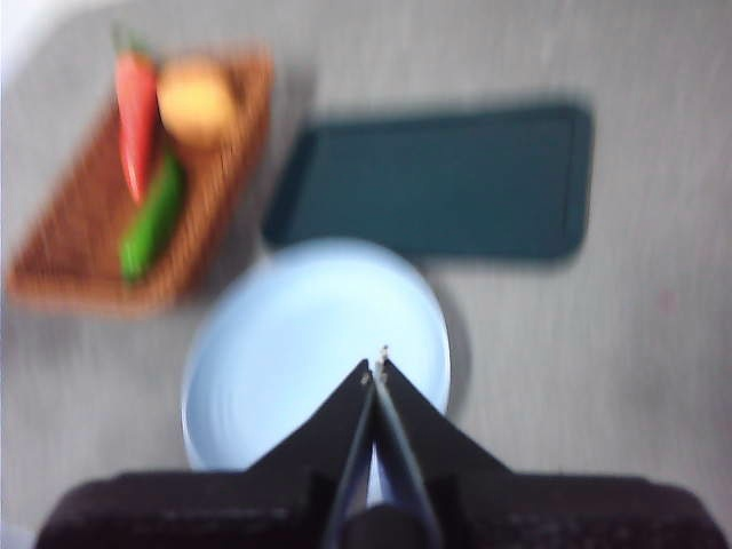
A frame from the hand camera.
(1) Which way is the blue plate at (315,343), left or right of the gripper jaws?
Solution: left
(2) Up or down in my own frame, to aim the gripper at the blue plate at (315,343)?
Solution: down
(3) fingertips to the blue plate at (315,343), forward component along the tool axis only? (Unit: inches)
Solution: 9.4 inches
